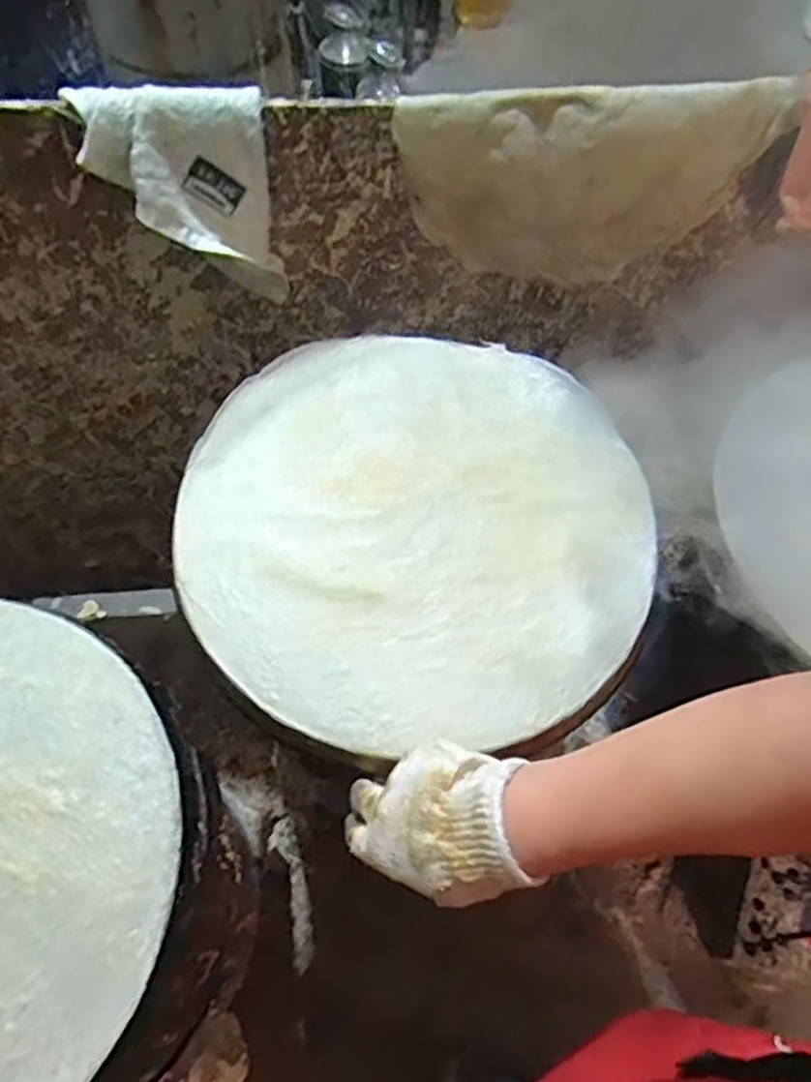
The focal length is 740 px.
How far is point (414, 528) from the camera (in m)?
0.597
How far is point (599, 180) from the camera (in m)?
0.741
